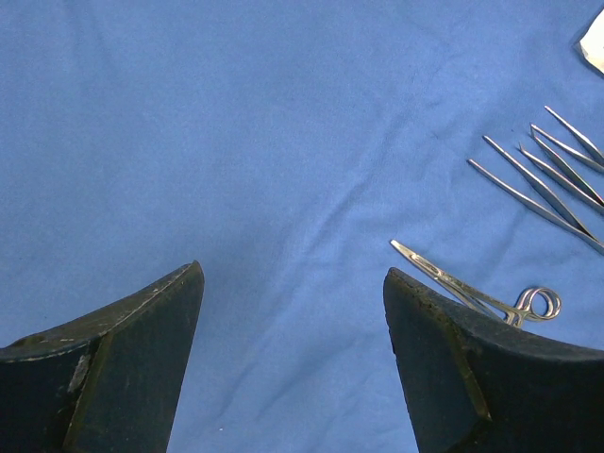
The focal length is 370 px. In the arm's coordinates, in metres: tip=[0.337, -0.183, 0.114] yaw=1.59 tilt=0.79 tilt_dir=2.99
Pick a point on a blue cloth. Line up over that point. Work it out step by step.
Blue cloth: at (262, 141)
Going straight down, the gripper lands at: (268, 243)
Offset right in the picture ~ -0.004 m
Offset up in the picture ~ 0.066 m
Picture right, in the arm's axes = (cos(yaw), sin(yaw)) = (cos(1.59), sin(1.59)) = (-0.019, 1.000)
Picture up, in the arm's axes = (-sin(yaw), cos(yaw)) = (-1.000, -0.019)
Move = offset right * picture right + offset up * picture up = -0.004 * (-0.019, 1.000) + 0.066 * (-1.000, -0.019) = (-0.066, -0.005) m
Goal = tip + move = (0.337, -0.183) + (-0.066, -0.005) = (0.271, -0.188) m
Distance to move = sqrt((-0.066)**2 + (-0.005)**2) = 0.066 m
Already lined up (within 0.02 m)? 0.066 >= 0.02, so no
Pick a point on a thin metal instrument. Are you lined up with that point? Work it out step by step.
Thin metal instrument: at (523, 311)
Going straight down, the gripper lands at: (268, 243)
Offset right in the picture ~ 0.187 m
Offset up in the picture ~ -0.054 m
Picture right, in the arm's axes = (cos(yaw), sin(yaw)) = (cos(1.59), sin(1.59)) = (-0.019, 1.000)
Picture up, in the arm's axes = (-sin(yaw), cos(yaw)) = (-1.000, -0.019)
Move = offset right * picture right + offset up * picture up = 0.187 * (-0.019, 1.000) + (-0.054) * (-1.000, -0.019) = (0.050, 0.188) m
Goal = tip + move = (0.337, -0.183) + (0.050, 0.188) = (0.387, 0.005) m
Distance to move = sqrt(0.050**2 + 0.188**2) = 0.195 m
Lined up (within 0.02 m)? 0.195 >= 0.02, so no
